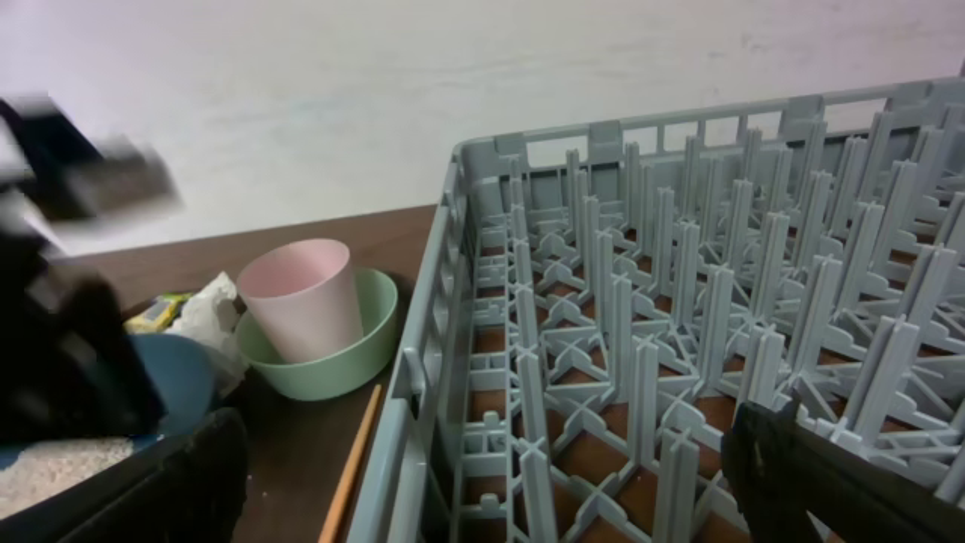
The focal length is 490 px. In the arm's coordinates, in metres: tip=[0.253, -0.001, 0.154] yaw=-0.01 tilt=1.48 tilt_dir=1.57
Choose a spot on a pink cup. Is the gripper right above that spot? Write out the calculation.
Pink cup: pixel (302, 294)
Where the gripper would land: below the picture
Gap right in the picture ≈ -0.120 m
Gap up in the picture ≈ 0.185 m
Picture right, in the arm's axes = (cos(yaw), sin(yaw)) = (cos(-0.01), sin(-0.01)) = (1.000, -0.010)
Picture up, in the arm's axes = (-sin(yaw), cos(yaw)) = (0.010, 1.000)
Move = gap right × picture right + gap up × picture up = -0.120 × (1.000, -0.010) + 0.185 × (0.010, 1.000) = (-0.118, 0.186) m
New position = tip + move = (0.253, -0.001) + (-0.118, 0.186) = (0.135, 0.185) m
Length of the move = √((-0.118)² + 0.186²) = 0.220 m
Lined up (within 0.02 m)? 0.220 ≥ 0.02, so no
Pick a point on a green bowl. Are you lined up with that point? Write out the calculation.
Green bowl: pixel (326, 370)
Where the gripper would land: below the picture
Gap right in the picture ≈ -0.119 m
Gap up in the picture ≈ 0.175 m
Picture right, in the arm's axes = (cos(yaw), sin(yaw)) = (cos(-0.01), sin(-0.01)) = (1.000, -0.010)
Picture up, in the arm's axes = (-sin(yaw), cos(yaw)) = (0.010, 1.000)
Move = gap right × picture right + gap up × picture up = -0.119 × (1.000, -0.010) + 0.175 × (0.010, 1.000) = (-0.117, 0.176) m
New position = tip + move = (0.253, -0.001) + (-0.117, 0.176) = (0.136, 0.175) m
Length of the move = √((-0.117)² + 0.176²) = 0.211 m
Lined up (within 0.02 m)? 0.211 ≥ 0.02, so no
